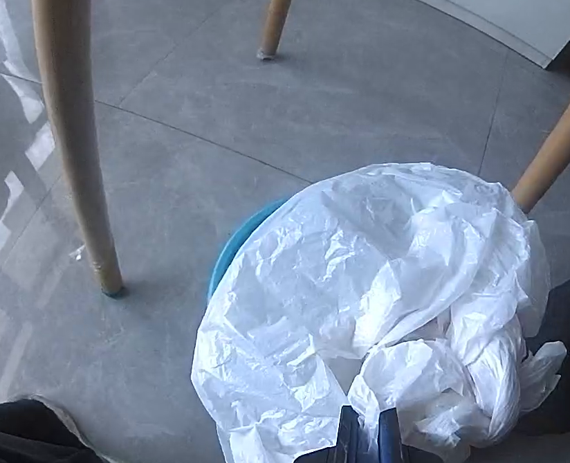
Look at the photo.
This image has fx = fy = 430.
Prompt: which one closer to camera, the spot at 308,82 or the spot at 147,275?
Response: the spot at 147,275

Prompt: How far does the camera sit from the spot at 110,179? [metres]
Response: 0.780 meters

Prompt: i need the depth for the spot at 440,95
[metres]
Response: 0.978 meters

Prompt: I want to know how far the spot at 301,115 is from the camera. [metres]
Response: 0.890 meters

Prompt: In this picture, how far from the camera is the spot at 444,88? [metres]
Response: 0.995 meters

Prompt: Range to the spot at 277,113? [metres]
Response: 0.887 meters

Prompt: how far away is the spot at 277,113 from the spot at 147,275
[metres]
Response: 0.426 meters

